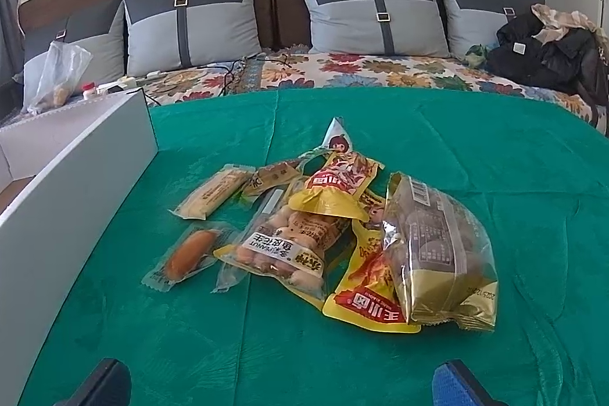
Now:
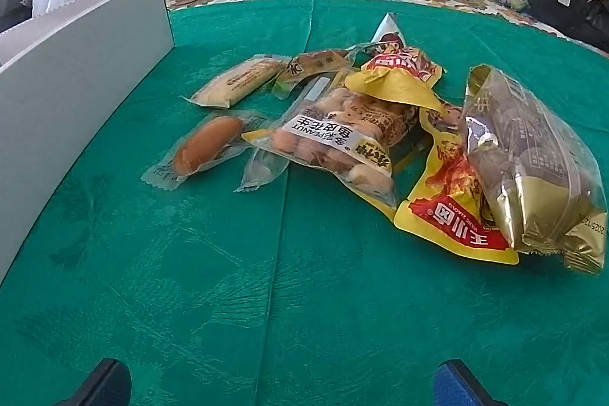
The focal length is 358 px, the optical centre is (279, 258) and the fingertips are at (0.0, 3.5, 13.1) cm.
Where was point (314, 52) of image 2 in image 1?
[272, 163]
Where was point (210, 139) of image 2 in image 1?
[191, 251]
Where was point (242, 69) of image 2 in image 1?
[214, 183]
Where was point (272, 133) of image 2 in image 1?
[236, 248]
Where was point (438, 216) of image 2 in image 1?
[356, 303]
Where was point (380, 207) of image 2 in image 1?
[312, 301]
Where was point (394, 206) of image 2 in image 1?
[323, 299]
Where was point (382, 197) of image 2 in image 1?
[313, 294]
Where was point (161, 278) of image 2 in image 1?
[161, 357]
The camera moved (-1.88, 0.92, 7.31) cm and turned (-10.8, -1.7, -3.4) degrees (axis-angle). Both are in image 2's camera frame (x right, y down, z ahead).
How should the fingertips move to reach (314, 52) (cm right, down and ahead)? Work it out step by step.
Match in image 1: (272, 163)
Lens distortion: too large to triangulate
Estimated depth ≈ 25.2 cm
Right of the camera ≈ 2.8 cm
Down from the camera ≈ -16.5 cm
From the fingertips = (right, down, depth) - fingertips = (2.8, -16.5, 25.2) - (0.0, 3.5, 13.1) = (2.8, -20.0, 12.1) cm
Between the fingers? no
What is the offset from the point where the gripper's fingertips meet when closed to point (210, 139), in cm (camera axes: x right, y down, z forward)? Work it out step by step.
Match in image 1: (191, 251)
Lens distortion: too large to triangulate
Estimated depth ≈ 20.3 cm
Right of the camera ≈ -4.1 cm
Down from the camera ≈ -7.1 cm
From the fingertips = (right, down, depth) - fingertips = (-4.1, -7.1, 20.3) - (0.0, 3.5, 13.1) = (-4.1, -10.6, 7.2) cm
Between the fingers? no
